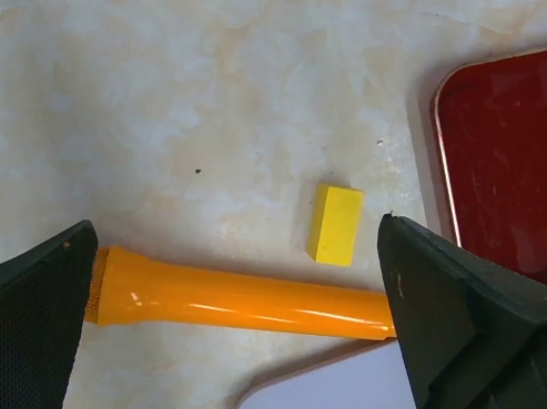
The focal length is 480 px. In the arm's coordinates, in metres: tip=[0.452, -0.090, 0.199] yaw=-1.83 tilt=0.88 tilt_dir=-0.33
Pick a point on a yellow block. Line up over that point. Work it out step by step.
Yellow block: pixel (335, 223)
Where the gripper would land: (219, 196)
Error right in the image ≈ 0.074 m
Error up in the image ≈ -0.017 m
Image right, in the arm's axes = (cos(yaw), sin(yaw)) = (cos(-1.83), sin(-1.83)) = (-0.256, -0.967)
Image up, in the arm's axes = (-sin(yaw), cos(yaw)) = (0.967, -0.256)
Move = error right × image right + error up × image up = 0.074 × (-0.256, -0.967) + (-0.017) × (0.967, -0.256) = (-0.035, -0.067) m
Goal = tip + move = (0.452, -0.090) + (-0.035, -0.067) = (0.417, -0.157) m
Length of the move = √((-0.035)² + (-0.067)²) = 0.076 m
Lined up to begin with (within 0.02 m)? 0.076 ≥ 0.02, so no
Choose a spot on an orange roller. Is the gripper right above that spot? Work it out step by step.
Orange roller: pixel (243, 300)
Where the gripper would land: (219, 196)
Error right in the image ≈ 0.014 m
Error up in the image ≈ -0.064 m
Image right, in the arm's axes = (cos(yaw), sin(yaw)) = (cos(-1.83), sin(-1.83)) = (-0.256, -0.967)
Image up, in the arm's axes = (-sin(yaw), cos(yaw)) = (0.967, -0.256)
Move = error right × image right + error up × image up = 0.014 × (-0.256, -0.967) + (-0.064) × (0.967, -0.256) = (-0.065, 0.003) m
Goal = tip + move = (0.452, -0.090) + (-0.065, 0.003) = (0.387, -0.087) m
Length of the move = √((-0.065)² + 0.003²) = 0.065 m
Lined up (within 0.02 m)? 0.065 ≥ 0.02, so no
